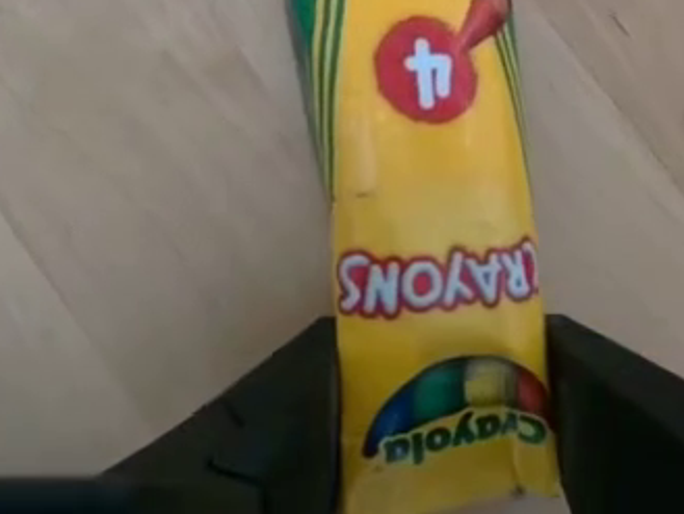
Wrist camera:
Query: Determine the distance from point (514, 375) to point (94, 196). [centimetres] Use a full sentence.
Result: The distance from point (514, 375) to point (94, 196) is 7 cm.
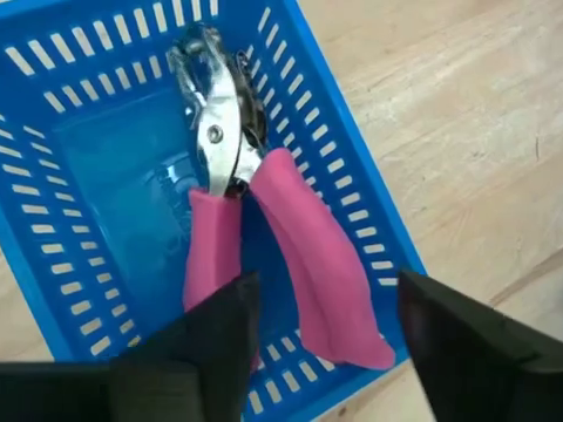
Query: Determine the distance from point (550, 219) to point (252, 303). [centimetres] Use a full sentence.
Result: The distance from point (550, 219) to point (252, 303) is 20 cm.
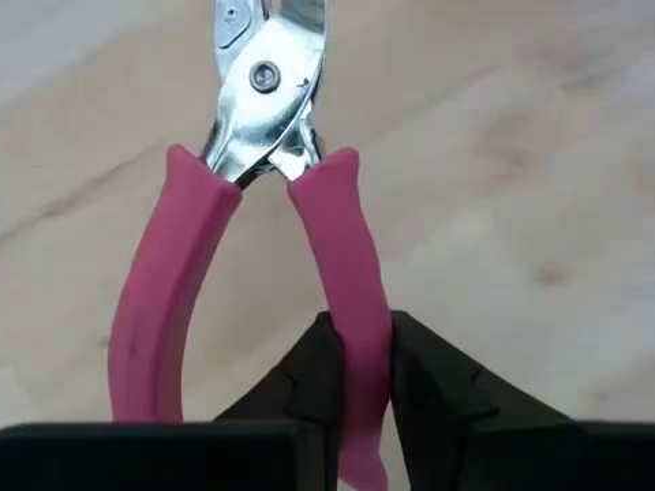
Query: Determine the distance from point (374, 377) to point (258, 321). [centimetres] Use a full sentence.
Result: The distance from point (374, 377) to point (258, 321) is 9 cm.
